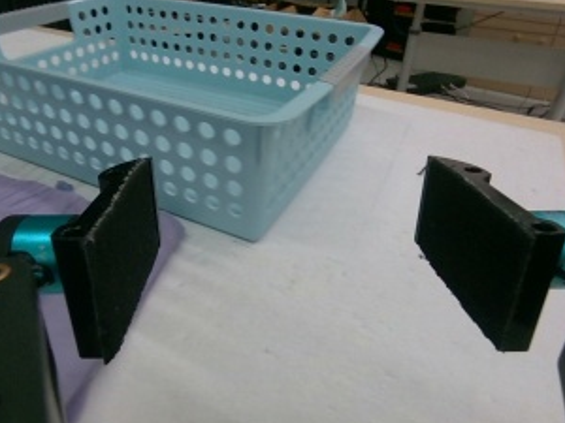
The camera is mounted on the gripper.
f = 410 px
Measured from the camera, the spot at pixel <198, 72> sits behind the basket @ <142, 123> by 7.8 inches.
Measured from the camera, the spot at pixel <473, 53> sits behind the spot at pixel <373, 324> by 56.9 inches.
Measured from the camera, the spot at pixel <330, 224> sits behind the spot at pixel <447, 343> by 2.6 inches.
The scene depth at the spot at pixel <266, 292> is 8.4 inches.
From the basket @ <142, 123> to the spot at pixel <473, 53> it is 68.7 inches.
From the viewpoint of this photo, the spot at pixel <53, 87> is 9.2 inches away.
